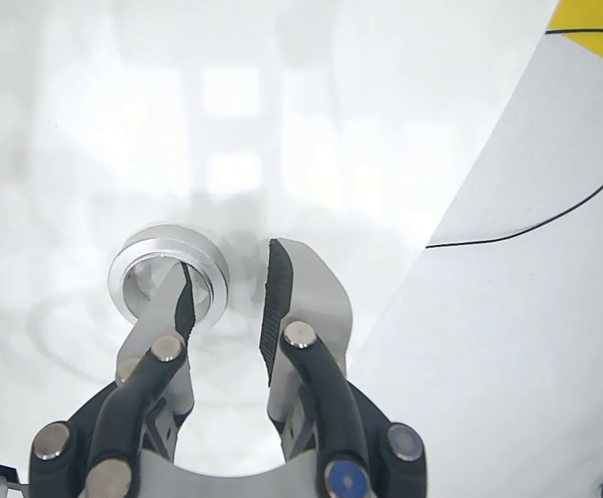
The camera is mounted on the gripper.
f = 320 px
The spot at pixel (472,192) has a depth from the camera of 79.5 cm.
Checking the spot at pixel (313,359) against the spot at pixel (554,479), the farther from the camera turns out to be the spot at pixel (554,479).
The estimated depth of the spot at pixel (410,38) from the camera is 10.1 cm.
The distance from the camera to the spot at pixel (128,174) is 11.0 cm.
